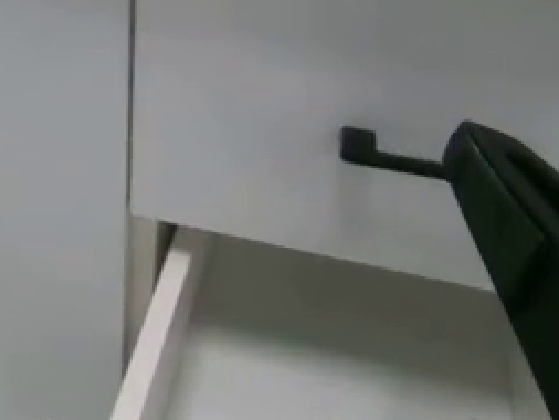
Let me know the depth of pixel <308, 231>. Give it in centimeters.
That's 51.9 centimeters.
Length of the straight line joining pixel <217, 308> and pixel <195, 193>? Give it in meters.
Roughly 0.206 meters in a straight line.
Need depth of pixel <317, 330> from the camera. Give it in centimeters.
The camera is 69.3 centimeters from pixel <317, 330>.
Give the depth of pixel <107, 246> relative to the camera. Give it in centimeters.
55.1 centimeters or so.
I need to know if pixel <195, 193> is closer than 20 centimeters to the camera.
No.
